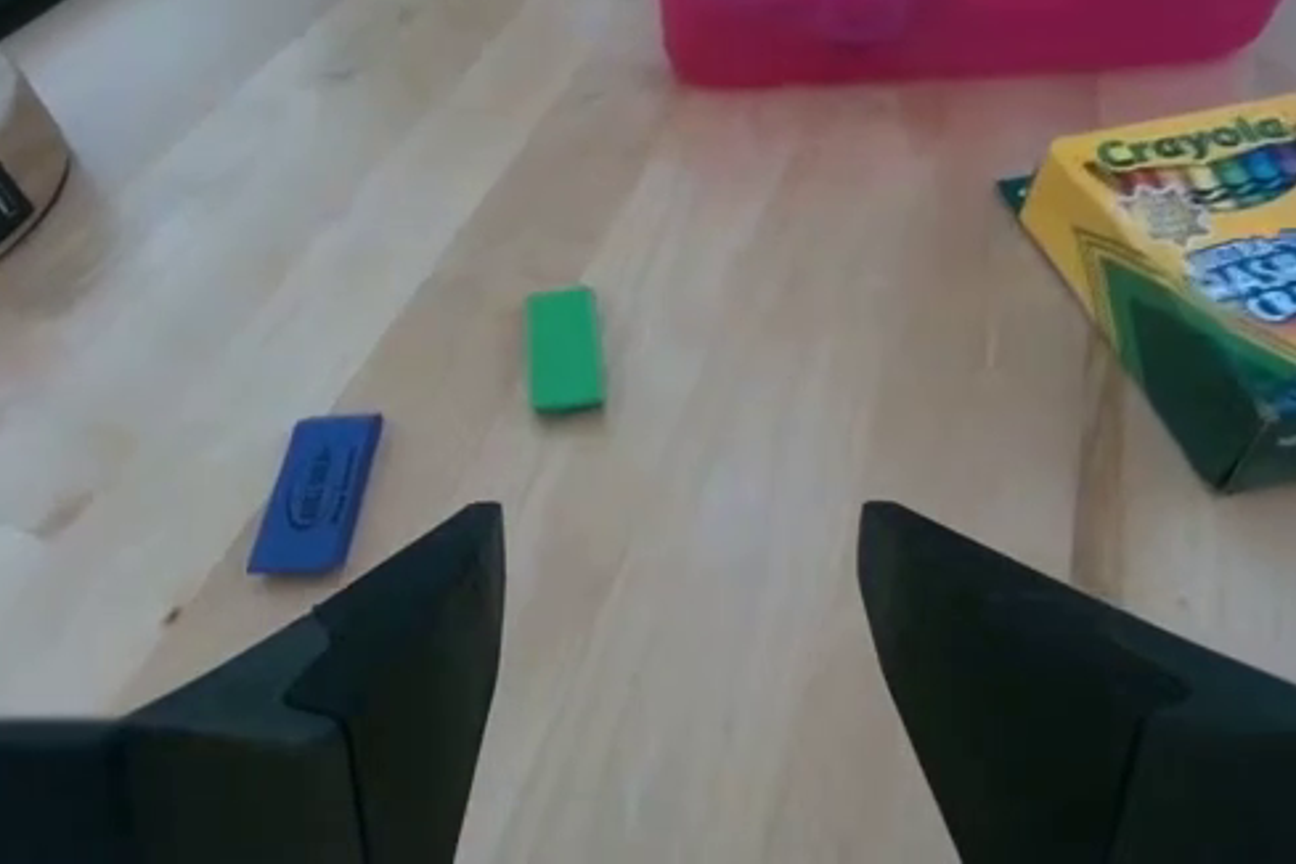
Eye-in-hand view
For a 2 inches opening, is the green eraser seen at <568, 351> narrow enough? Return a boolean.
True

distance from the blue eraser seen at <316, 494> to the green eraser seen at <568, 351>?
About 2.9 inches

